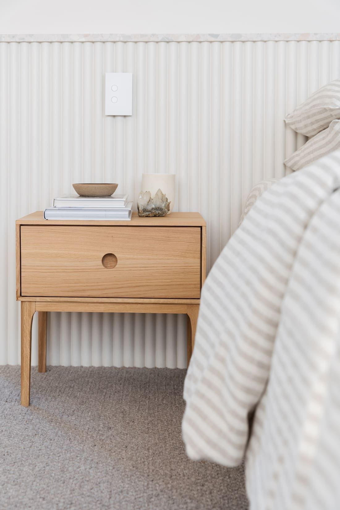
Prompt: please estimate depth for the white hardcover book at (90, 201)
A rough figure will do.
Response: 174 cm

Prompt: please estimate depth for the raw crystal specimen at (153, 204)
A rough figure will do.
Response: 182 cm

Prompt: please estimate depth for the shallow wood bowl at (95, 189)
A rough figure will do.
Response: 181 cm

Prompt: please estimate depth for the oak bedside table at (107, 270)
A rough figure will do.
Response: 171 cm

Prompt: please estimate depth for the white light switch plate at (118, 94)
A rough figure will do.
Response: 196 cm

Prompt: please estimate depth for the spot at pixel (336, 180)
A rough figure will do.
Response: 117 cm

